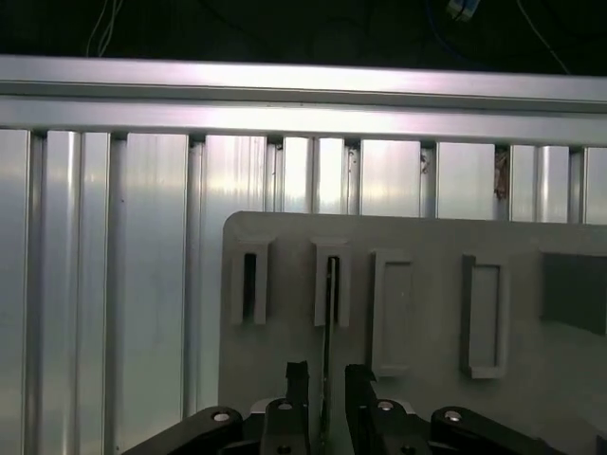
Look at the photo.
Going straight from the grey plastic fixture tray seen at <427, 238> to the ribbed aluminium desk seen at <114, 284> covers 0.16 metres.
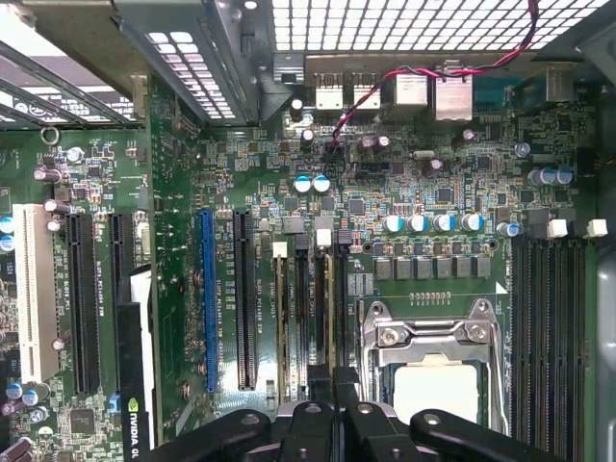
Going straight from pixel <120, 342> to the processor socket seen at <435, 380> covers 0.15 metres.
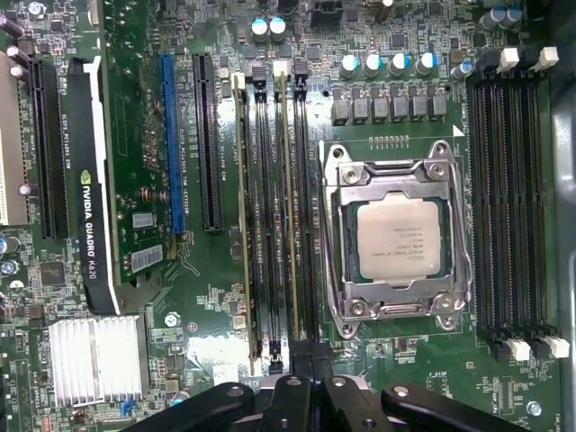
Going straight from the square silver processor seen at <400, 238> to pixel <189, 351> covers 0.13 metres.
